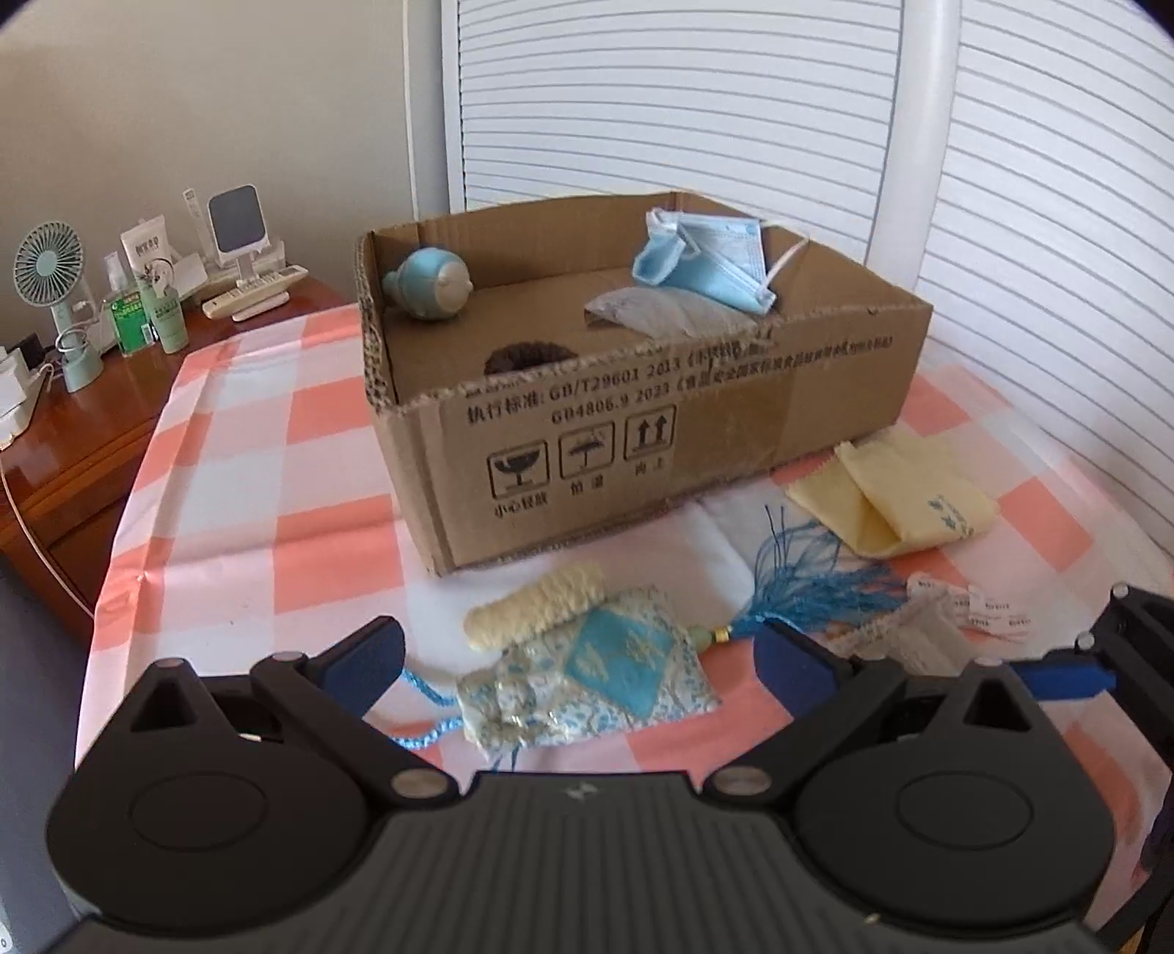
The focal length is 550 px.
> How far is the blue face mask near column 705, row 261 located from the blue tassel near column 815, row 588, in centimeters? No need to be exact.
23 centimeters
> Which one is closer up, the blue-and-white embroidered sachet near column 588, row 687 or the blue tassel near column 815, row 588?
the blue-and-white embroidered sachet
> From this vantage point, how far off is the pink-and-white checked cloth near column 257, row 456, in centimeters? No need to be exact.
25 centimeters
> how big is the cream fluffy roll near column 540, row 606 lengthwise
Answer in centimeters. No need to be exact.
5 centimeters
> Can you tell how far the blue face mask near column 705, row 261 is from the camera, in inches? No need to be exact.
13 inches
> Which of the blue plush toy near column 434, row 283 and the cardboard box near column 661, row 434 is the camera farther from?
the blue plush toy
